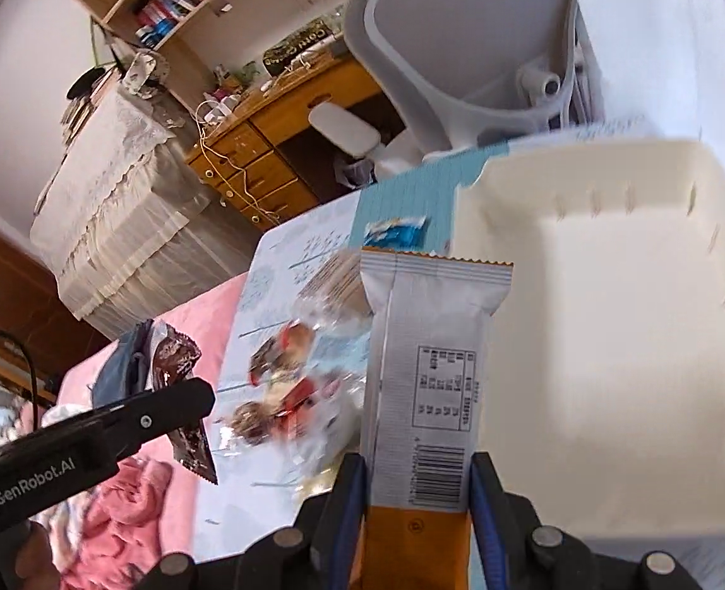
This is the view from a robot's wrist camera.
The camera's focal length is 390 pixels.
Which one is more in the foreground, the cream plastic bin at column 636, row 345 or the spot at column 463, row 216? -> The cream plastic bin at column 636, row 345.
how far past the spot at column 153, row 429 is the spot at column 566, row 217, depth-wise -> Roughly 0.221 metres.
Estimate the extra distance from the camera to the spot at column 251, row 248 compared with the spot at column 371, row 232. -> Roughly 1.184 metres.
